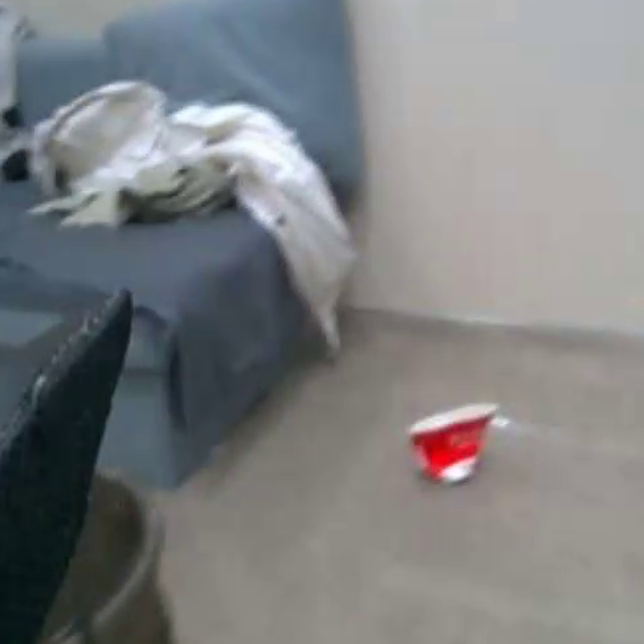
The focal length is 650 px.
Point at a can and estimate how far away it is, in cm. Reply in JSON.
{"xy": [113, 624], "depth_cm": 48.6}
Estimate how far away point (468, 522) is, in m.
0.994
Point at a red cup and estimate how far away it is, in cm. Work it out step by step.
Pixel: (453, 443)
Edge pixels: (416, 458), (488, 434)
Span in the image = √((488 − 416)² + (458 − 434)²) = 76 px
True span ≈ 12.4 cm
Depth = focal length × true span ÷ span in the image = 650 × 12.4 ÷ 76 = 106.1 cm
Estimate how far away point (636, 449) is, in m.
1.128
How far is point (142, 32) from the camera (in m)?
1.587
